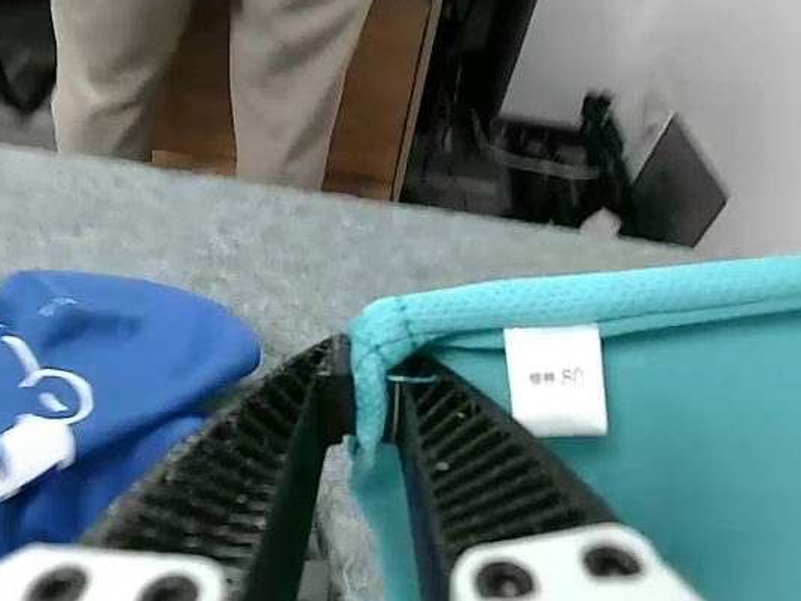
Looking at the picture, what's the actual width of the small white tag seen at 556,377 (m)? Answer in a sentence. Width-wise, the small white tag seen at 556,377 comes in at 0.018 metres.
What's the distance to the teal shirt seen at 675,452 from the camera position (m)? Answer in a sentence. Along the camera's viewing axis, the teal shirt seen at 675,452 is 0.143 metres out.
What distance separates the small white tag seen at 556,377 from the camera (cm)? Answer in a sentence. The estimated depth of the small white tag seen at 556,377 from the camera is 12.9 centimetres.
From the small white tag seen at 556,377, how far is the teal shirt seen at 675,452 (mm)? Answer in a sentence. The real-world distance between the small white tag seen at 556,377 and the teal shirt seen at 675,452 is approximately 37 millimetres.
